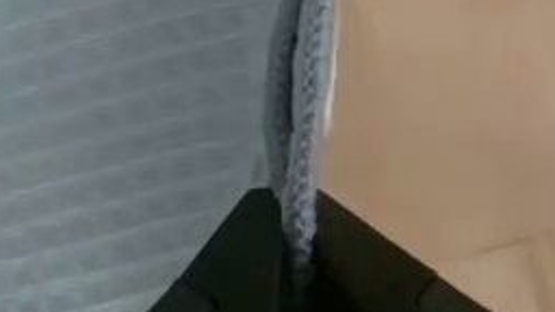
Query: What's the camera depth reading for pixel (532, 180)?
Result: 151 millimeters
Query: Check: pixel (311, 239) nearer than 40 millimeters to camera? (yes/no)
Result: no
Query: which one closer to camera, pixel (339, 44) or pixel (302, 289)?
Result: pixel (302, 289)
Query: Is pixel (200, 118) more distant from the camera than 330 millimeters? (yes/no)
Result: no
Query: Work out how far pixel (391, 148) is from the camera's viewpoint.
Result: 150 millimeters
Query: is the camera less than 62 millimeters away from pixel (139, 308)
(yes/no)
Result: no
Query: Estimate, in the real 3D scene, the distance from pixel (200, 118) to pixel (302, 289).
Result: 63 millimeters
